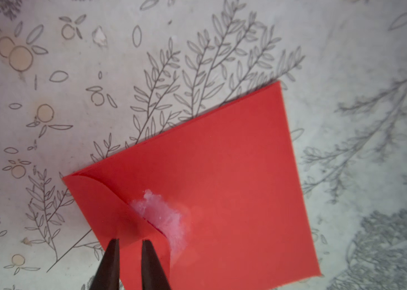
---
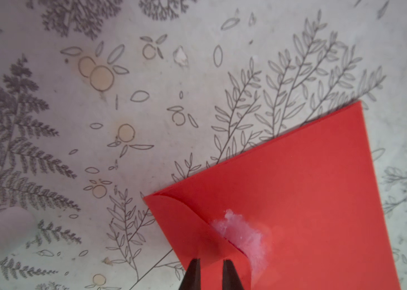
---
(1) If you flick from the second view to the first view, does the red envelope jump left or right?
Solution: left
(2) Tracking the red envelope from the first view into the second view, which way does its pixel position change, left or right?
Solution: right
